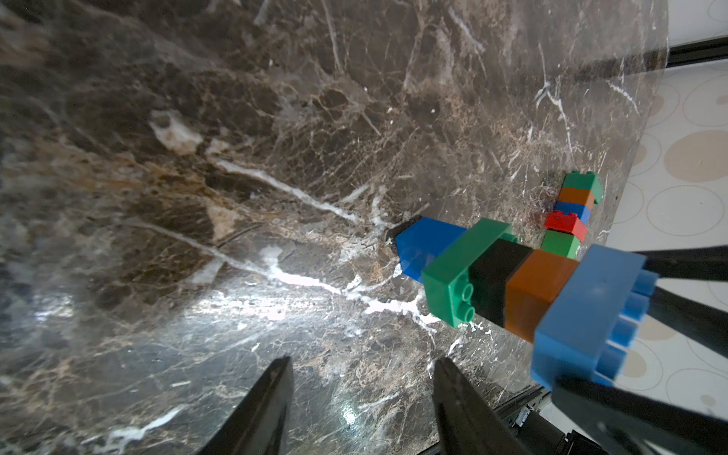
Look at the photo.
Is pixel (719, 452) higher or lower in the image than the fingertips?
lower
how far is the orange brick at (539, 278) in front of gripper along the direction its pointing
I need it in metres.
0.035 m
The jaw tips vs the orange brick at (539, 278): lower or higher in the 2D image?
lower
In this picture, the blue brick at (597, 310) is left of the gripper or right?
right
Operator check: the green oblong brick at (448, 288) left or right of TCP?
right
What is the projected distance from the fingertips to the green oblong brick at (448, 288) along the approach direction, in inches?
1.7 in
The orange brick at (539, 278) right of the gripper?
yes
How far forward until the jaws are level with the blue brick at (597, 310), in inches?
0.5 in
